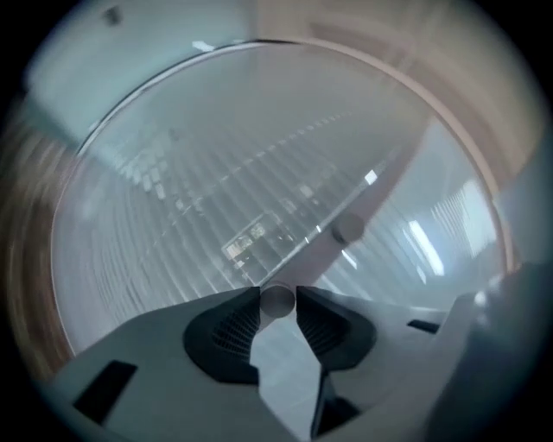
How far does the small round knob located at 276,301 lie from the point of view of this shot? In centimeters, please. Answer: 10.6 cm.
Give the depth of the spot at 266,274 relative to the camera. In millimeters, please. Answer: 154 mm.
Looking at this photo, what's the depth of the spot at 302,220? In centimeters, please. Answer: 17.2 cm.
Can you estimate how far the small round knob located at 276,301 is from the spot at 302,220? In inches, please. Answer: 4.1 in.
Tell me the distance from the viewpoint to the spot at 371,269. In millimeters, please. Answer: 154 mm.
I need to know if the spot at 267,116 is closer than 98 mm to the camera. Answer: No.
